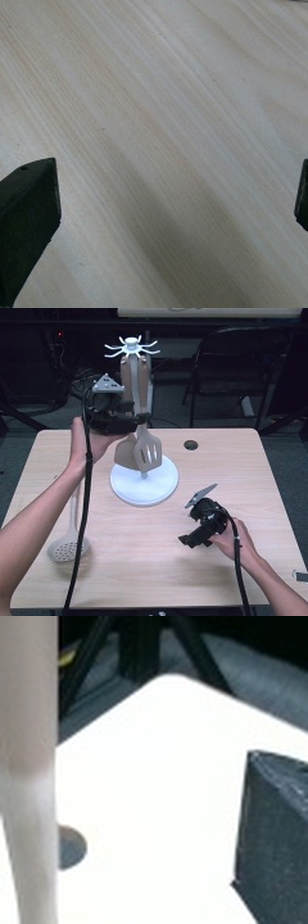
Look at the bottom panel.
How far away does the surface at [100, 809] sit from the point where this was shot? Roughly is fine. 53 cm.
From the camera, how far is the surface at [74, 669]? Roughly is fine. 154 cm.
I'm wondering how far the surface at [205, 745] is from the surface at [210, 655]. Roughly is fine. 103 cm.
